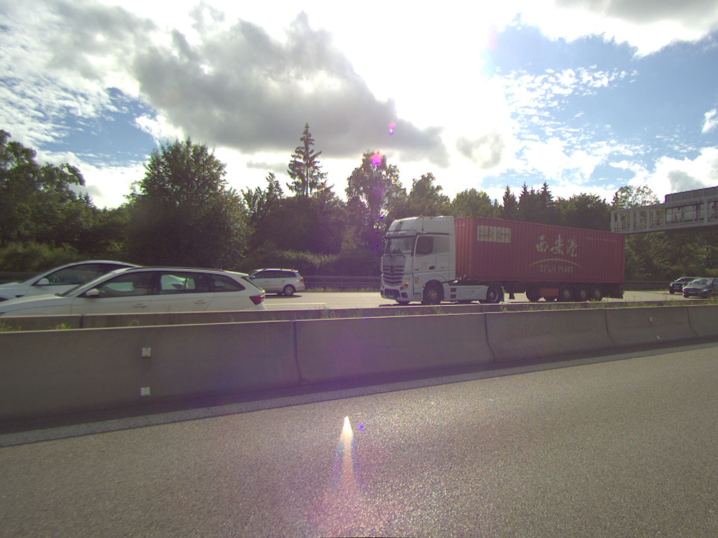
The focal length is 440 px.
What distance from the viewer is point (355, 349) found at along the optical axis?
634 cm

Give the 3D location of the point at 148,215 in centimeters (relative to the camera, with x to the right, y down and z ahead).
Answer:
(-1437, -352, 3070)

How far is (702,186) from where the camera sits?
43391mm

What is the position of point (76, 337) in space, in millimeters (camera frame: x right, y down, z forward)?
(-2996, 700, 4769)

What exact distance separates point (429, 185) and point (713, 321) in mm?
47822

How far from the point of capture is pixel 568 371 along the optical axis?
671 centimetres

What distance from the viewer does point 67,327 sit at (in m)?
4.75

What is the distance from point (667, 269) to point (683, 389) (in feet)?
219

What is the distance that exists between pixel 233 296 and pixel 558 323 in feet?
20.7

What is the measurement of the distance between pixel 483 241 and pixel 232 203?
73.8ft

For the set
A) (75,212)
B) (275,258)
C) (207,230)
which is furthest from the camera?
(75,212)

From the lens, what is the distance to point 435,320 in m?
7.14

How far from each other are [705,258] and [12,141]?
9838 centimetres

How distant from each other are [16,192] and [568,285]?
46.2 m

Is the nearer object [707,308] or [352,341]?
[352,341]

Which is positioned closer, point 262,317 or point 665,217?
point 262,317

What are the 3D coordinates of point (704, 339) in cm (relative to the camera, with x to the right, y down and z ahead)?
(805, 158, 1004)

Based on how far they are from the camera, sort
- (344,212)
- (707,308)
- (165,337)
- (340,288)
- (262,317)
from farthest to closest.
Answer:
1. (344,212)
2. (340,288)
3. (707,308)
4. (262,317)
5. (165,337)

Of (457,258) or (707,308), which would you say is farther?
(457,258)

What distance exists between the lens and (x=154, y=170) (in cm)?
3256

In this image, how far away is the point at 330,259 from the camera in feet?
123

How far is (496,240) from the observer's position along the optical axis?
21.2 meters

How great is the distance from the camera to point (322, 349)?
6.13 metres
